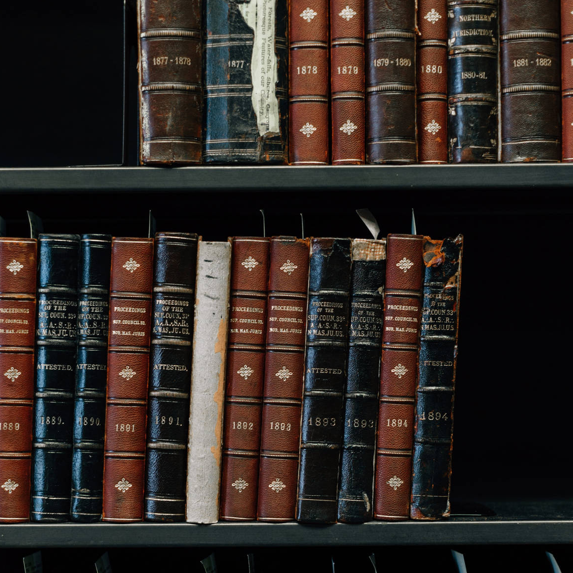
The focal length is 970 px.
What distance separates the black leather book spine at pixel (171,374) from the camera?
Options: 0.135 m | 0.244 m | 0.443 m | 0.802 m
0.802 m
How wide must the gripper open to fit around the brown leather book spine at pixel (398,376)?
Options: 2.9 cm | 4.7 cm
2.9 cm
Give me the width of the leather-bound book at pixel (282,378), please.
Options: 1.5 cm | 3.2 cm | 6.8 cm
3.2 cm
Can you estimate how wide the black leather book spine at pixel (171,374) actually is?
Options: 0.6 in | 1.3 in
1.3 in
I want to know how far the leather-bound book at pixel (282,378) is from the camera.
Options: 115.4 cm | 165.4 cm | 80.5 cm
80.5 cm
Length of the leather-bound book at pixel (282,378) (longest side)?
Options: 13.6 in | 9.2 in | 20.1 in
9.2 in
